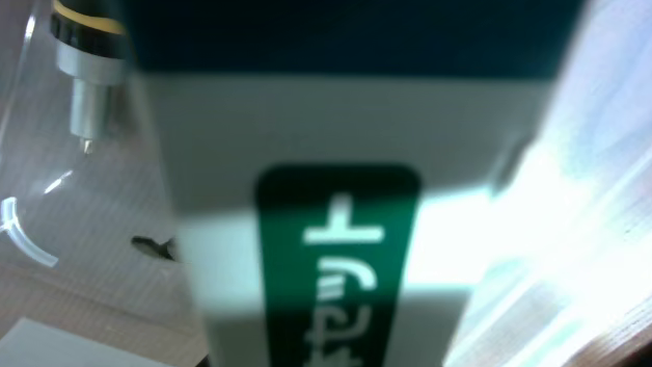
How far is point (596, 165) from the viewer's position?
0.173m

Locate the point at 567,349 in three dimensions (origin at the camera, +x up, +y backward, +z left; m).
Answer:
(-0.113, -0.227, -0.165)

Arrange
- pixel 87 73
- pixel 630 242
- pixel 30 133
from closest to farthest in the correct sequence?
pixel 87 73
pixel 30 133
pixel 630 242

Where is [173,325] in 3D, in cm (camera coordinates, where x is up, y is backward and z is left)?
(-8.2, -19.4, 8.8)

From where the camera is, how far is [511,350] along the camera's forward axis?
0.223 m

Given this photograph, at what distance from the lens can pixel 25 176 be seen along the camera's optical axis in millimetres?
153

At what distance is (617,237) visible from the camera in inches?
7.58

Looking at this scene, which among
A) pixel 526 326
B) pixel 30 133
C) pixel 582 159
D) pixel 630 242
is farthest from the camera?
pixel 526 326

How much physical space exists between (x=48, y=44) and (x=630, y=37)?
0.247 m

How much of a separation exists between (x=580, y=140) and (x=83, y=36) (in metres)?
0.218

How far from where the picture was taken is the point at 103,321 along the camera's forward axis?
7.45 inches

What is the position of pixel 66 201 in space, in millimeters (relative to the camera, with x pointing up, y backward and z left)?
(-8, -159, 123)

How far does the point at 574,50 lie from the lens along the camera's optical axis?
0.489 ft

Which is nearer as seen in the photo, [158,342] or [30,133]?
[30,133]

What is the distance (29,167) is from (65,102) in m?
0.038

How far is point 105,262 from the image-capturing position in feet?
0.571

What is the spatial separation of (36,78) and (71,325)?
0.136m

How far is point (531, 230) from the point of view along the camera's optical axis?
186 millimetres

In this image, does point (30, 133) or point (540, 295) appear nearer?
point (30, 133)

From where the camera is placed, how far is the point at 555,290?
20.5 centimetres

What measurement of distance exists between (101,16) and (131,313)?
154 mm

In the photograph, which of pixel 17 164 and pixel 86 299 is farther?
pixel 86 299
